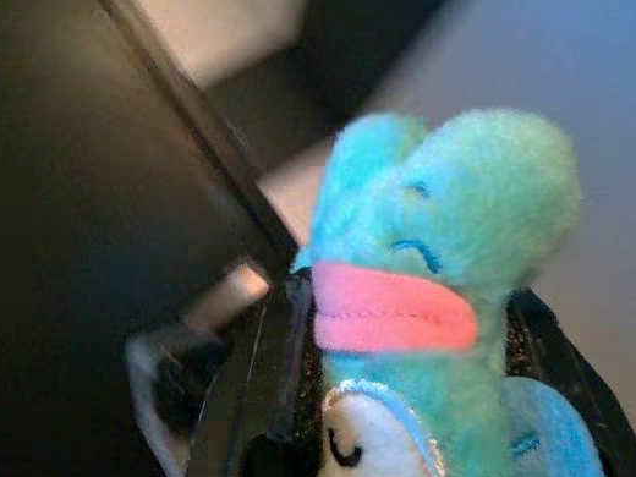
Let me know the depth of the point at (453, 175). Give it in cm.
About 7.0 centimetres from the camera.
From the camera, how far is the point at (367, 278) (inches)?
The point at (367, 278) sits about 2.9 inches away.
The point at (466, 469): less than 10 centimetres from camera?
Yes
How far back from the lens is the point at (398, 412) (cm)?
It's about 6.5 centimetres away.
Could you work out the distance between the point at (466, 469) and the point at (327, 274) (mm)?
Estimated: 33 millimetres.
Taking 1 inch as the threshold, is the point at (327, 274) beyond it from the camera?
Yes
